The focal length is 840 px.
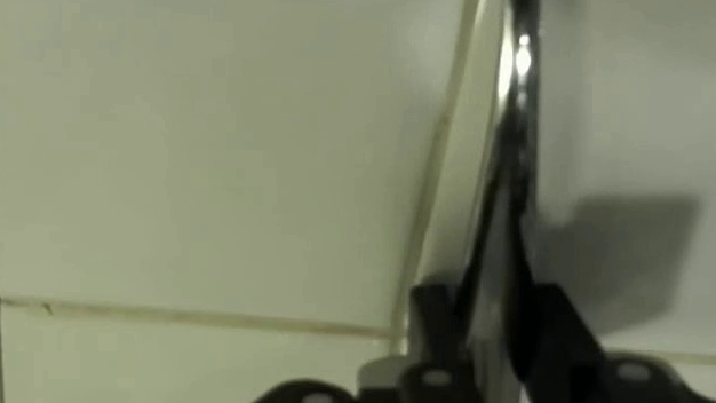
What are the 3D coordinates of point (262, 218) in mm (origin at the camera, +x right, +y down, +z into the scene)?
(-18, 3, 161)

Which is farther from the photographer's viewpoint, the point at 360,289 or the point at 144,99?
the point at 360,289

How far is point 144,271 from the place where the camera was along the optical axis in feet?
0.542

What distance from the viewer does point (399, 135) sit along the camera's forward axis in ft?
0.511

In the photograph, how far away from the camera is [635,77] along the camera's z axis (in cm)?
15.4

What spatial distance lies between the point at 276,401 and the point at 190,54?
6.3 centimetres

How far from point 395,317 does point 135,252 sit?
5.4 centimetres

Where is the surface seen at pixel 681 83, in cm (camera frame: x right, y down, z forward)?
(5.9, -2.2, 15.6)

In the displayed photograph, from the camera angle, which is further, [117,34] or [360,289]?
[360,289]

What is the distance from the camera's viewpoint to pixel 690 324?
18.2cm

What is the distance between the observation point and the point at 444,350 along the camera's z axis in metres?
0.138

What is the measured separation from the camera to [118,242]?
162mm

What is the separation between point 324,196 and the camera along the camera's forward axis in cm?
16.0

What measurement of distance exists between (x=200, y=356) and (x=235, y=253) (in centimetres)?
2.6

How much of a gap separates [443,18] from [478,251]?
1.78 inches

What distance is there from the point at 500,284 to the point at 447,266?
0.012 metres

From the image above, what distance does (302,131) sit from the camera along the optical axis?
154 mm

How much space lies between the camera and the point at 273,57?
0.147 metres

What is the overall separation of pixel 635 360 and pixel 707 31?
0.061 m

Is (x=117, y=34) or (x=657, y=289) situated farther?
(x=657, y=289)

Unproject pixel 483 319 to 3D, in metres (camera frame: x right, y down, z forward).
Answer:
(0.025, 0.024, 0.167)
